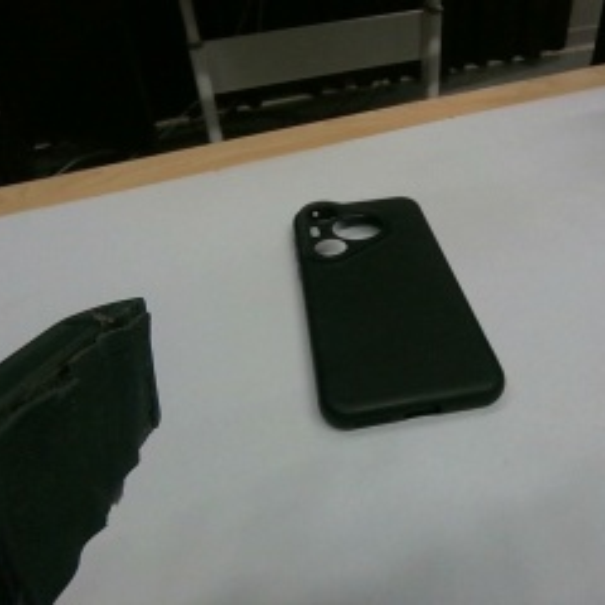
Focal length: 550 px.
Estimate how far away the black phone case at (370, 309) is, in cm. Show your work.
Actual span ≈ 7.6 cm
Opposite edges: (308, 319), (465, 296)
Span in the image = sqrt((465 - 308)^2 + (319 - 296)^2) = 159 px
Depth = focal length * actual span / span in the image = 550 * 7.6 / 159 = 26.3 cm
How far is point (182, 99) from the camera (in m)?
1.959
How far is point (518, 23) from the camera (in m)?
2.403
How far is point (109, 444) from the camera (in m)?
0.075
